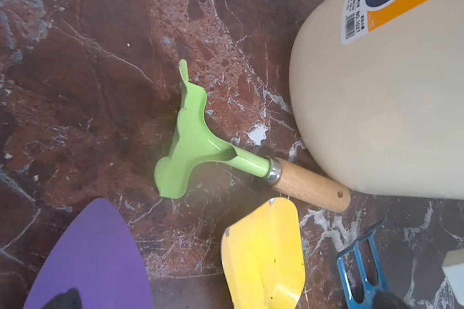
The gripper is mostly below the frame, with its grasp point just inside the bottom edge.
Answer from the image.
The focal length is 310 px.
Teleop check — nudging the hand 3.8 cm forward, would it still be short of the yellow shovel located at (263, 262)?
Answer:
yes
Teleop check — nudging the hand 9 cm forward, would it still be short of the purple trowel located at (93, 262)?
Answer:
no
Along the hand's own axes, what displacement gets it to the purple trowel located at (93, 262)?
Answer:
left by 6.2 cm, down by 3.2 cm and forward by 4.5 cm
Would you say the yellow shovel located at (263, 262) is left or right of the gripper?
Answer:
right
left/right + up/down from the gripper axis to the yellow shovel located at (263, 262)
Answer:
right by 2.8 cm and down by 8.6 cm
